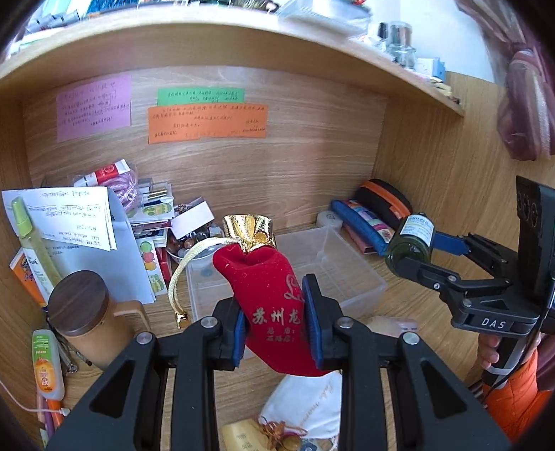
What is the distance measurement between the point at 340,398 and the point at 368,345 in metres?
0.19

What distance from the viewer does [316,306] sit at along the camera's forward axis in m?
0.09

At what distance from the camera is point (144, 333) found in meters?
0.07

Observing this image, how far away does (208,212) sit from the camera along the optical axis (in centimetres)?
33.4

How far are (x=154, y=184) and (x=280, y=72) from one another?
0.29 metres

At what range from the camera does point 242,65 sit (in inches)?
10.98

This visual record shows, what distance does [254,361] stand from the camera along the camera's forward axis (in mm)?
245

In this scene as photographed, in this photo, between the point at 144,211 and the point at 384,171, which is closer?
the point at 144,211

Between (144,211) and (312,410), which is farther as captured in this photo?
(144,211)

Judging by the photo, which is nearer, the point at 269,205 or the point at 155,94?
the point at 155,94

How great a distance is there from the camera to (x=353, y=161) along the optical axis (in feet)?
1.66

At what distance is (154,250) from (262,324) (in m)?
0.25

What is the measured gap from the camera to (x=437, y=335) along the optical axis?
0.27 m

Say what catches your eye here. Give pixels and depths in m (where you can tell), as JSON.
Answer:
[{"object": "red velvet pouch", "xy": [268, 302], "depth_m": 0.088}, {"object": "clear plastic bin", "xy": [335, 266]}, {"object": "brown lidded mug", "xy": [82, 320]}, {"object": "bottle", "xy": [411, 241], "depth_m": 0.144}]

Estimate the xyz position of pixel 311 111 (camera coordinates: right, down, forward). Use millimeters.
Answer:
(67, -226, 390)

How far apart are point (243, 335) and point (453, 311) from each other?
131mm

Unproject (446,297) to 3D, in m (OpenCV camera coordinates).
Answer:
(0.118, 0.050, 0.113)

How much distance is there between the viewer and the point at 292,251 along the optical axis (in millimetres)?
387
